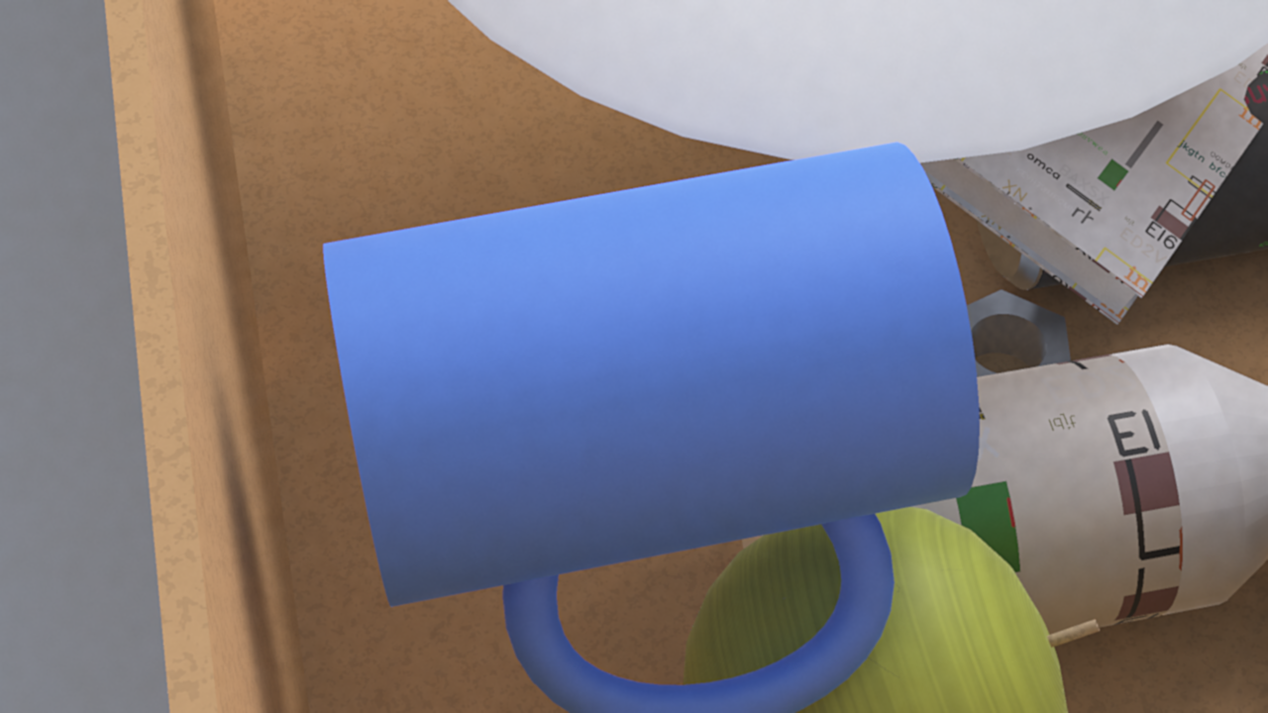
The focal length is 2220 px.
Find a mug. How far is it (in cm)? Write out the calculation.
Position in the image: (661, 397)
Edges: (367, 512), (978, 403)
Size in the image = √((978 - 367)² + (512 - 403)²) = 621 px
Physical size ≈ 10.6 cm
Distance from the camera = focal length × physical size / size in the image = 2220 × 10.6 / 621 = 37.9 cm
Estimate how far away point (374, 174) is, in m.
0.643
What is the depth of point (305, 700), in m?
0.526
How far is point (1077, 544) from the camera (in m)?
0.504
